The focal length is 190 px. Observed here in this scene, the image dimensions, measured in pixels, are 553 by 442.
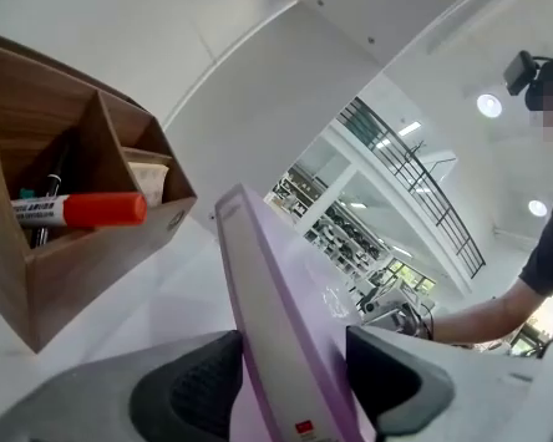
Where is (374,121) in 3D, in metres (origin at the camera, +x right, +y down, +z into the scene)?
(2.205, -2.376, 3.803)

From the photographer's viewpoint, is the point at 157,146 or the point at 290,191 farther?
the point at 290,191

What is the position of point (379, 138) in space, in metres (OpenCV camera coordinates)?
(2.325, -1.962, 3.837)

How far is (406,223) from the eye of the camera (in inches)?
147.31

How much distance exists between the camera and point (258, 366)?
0.087 metres

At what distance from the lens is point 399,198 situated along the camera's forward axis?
3.680 m

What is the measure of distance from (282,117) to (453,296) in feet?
19.141

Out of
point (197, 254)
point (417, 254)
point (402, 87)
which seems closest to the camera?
point (197, 254)

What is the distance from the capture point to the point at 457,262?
11.006 ft

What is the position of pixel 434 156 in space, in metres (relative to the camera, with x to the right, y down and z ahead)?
(4.033, -1.806, 3.848)

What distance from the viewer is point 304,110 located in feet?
1.075

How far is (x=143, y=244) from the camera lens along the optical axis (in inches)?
5.81

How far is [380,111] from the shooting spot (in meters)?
3.818

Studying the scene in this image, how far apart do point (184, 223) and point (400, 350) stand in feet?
1.092

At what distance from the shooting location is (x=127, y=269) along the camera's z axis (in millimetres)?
142

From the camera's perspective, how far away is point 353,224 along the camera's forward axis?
397.2 cm

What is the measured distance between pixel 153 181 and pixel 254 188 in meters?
0.193

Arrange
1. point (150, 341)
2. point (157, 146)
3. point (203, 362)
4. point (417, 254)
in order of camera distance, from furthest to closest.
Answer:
point (417, 254) → point (157, 146) → point (150, 341) → point (203, 362)

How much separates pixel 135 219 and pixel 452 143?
5.599 meters

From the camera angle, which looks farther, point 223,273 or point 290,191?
point 290,191

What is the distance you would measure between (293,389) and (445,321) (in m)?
0.358

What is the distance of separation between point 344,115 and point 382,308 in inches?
179.56

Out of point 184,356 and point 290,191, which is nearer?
point 184,356
